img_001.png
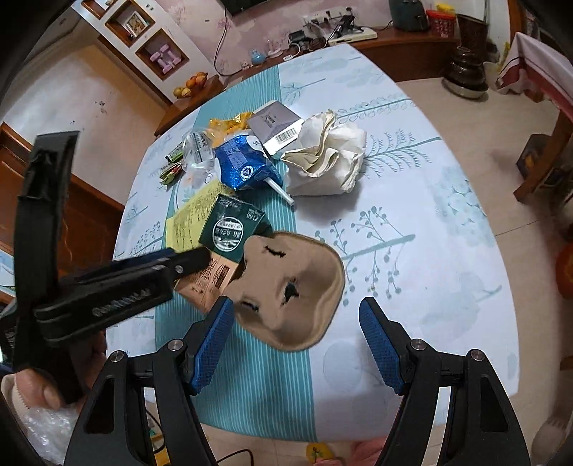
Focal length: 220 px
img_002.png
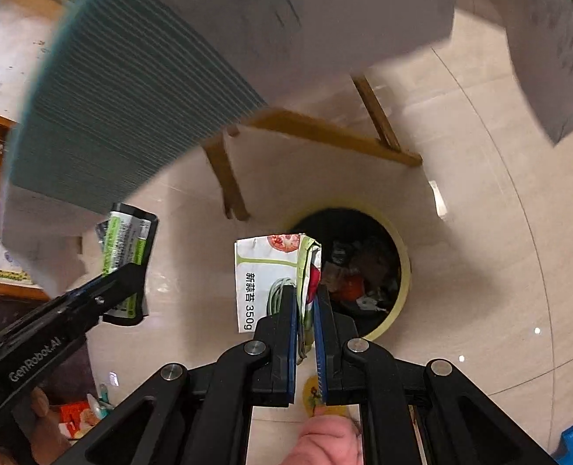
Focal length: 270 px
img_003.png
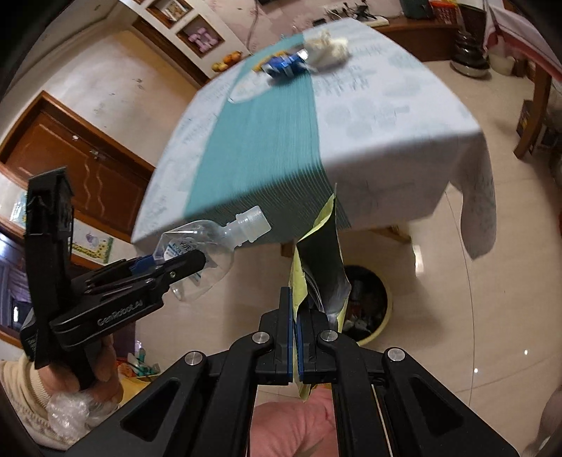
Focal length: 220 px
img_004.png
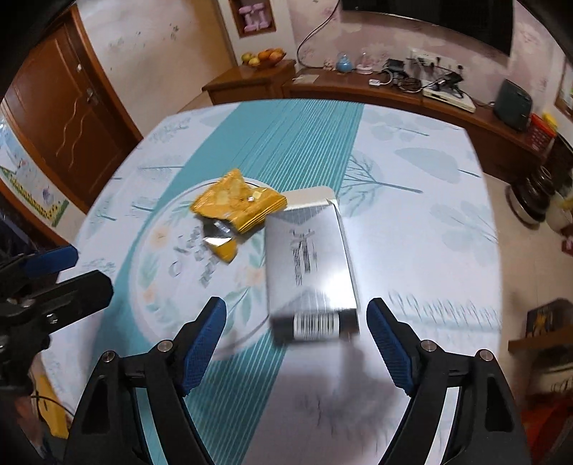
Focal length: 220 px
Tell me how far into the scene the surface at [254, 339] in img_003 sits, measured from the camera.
About 3.1 inches.
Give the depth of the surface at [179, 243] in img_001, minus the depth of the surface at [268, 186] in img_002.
-21.5 inches.
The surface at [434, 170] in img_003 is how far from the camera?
About 8.5 inches.
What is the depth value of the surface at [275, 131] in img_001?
About 10.9 inches.
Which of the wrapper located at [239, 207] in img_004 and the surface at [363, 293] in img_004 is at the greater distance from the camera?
The wrapper located at [239, 207] in img_004.
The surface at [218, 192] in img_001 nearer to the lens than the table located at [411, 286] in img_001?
No.
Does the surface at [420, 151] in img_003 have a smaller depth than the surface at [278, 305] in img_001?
No.
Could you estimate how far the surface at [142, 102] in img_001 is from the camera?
About 82.6 inches.
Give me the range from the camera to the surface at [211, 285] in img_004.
About 8.0 inches.
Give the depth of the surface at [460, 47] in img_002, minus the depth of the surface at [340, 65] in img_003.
10.9 inches.
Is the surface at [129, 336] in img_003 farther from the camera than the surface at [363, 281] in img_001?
Yes.
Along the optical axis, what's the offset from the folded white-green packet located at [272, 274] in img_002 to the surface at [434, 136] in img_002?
About 19.2 inches.
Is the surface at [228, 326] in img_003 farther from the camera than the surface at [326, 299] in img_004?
Yes.
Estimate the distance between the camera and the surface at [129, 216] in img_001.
About 17.3 inches.
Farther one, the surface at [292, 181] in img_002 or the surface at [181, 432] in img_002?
The surface at [292, 181] in img_002.
